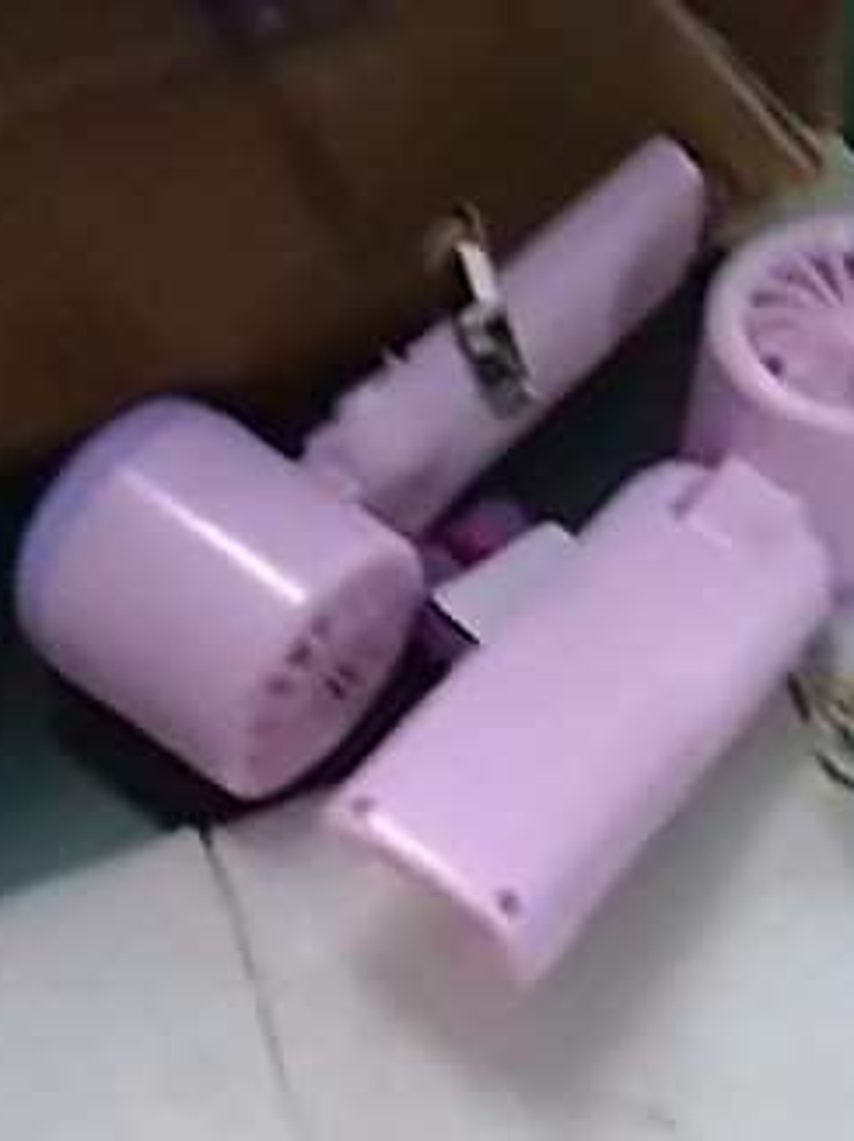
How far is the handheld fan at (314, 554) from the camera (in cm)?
37.4
